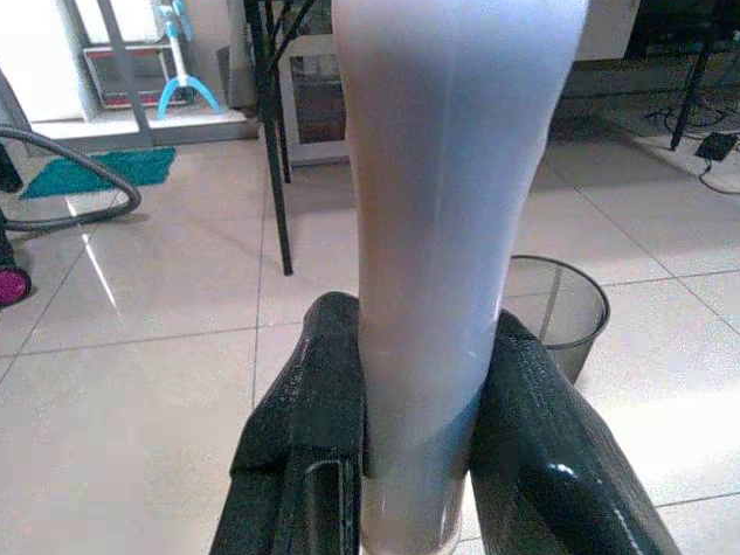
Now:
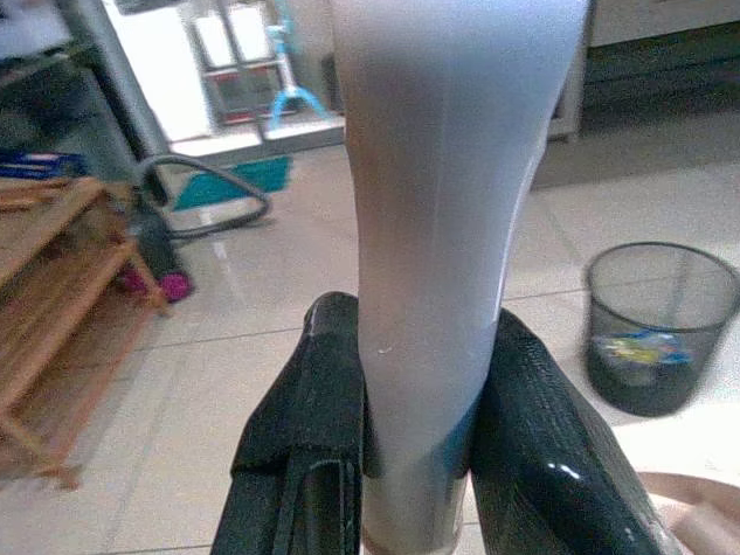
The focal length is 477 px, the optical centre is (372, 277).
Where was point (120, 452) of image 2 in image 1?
out of view
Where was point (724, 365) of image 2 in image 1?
[590, 380]
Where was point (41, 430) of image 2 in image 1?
out of view
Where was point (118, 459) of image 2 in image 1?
out of view
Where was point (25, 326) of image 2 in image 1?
out of view
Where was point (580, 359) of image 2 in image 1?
hidden
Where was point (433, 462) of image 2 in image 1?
on the gripper
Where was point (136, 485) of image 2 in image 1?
out of view
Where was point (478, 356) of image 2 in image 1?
on the gripper
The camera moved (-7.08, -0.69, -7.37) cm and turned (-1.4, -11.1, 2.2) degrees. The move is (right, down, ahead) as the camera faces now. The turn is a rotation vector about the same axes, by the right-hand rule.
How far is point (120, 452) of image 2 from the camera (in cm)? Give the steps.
Same point in image 1: out of view, so can't triangulate
Estimated depth ≈ 97.6 cm
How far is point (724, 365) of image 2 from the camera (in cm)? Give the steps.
Same point in image 1: (590, 380)
Lens distortion: small
Corrected for the turn = (590, 380) rotated by (1.4, 11.1, -2.2) degrees = (717, 368)
Parallax in x = 717 − 724 = -7 px, too small to triangulate
Estimated depth ≈ 90.2 cm
